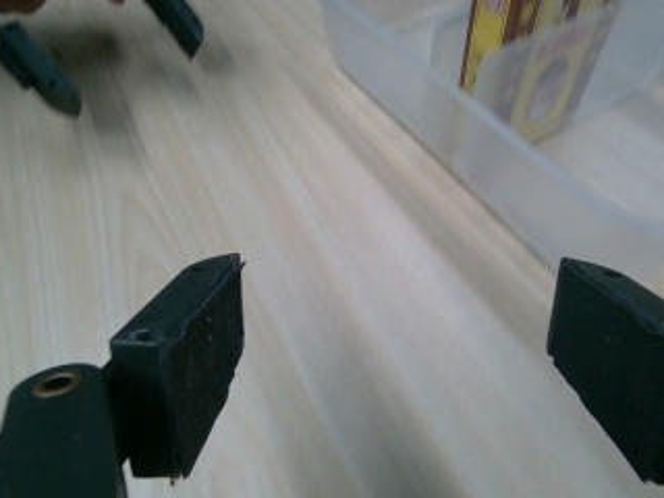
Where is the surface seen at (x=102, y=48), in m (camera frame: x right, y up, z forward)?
(-0.155, 0.136, 0.311)

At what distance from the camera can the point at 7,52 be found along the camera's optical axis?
20.1 cm

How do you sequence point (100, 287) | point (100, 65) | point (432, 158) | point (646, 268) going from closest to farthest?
point (646, 268) → point (100, 287) → point (432, 158) → point (100, 65)

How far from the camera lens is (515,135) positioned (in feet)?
0.49

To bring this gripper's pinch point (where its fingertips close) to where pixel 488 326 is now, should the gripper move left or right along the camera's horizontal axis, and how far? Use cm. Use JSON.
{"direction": "right", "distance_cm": 4.5}

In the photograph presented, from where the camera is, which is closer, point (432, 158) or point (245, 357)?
point (245, 357)

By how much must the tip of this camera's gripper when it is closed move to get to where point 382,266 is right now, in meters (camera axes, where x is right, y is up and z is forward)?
(0.007, -0.001, 0.075)

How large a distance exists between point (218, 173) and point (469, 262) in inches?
5.11

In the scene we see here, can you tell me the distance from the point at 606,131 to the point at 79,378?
246 millimetres

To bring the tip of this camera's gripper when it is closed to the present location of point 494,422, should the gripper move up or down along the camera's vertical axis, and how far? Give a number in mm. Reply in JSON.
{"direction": "down", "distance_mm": 51}

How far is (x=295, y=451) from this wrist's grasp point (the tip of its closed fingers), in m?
0.07

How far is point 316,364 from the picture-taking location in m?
0.17

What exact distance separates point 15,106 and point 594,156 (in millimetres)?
326

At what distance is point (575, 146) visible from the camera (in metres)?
0.22

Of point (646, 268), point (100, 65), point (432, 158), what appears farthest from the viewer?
point (100, 65)

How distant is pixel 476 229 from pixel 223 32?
0.750 ft

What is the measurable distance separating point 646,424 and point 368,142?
0.19m

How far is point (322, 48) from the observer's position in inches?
11.34

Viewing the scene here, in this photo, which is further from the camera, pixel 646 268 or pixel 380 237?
pixel 380 237

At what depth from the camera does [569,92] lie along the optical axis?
20.1 cm

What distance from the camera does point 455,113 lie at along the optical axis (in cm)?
17.4

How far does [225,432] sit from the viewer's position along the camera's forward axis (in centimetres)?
15.5

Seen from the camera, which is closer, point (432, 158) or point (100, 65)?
point (432, 158)

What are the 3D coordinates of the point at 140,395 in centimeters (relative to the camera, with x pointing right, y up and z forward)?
(-2.7, -2.1, 6.6)

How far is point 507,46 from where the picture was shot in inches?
6.29

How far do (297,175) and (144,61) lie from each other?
0.508ft

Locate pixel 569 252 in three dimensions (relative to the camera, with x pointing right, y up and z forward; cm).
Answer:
(8.7, -0.1, 16.1)
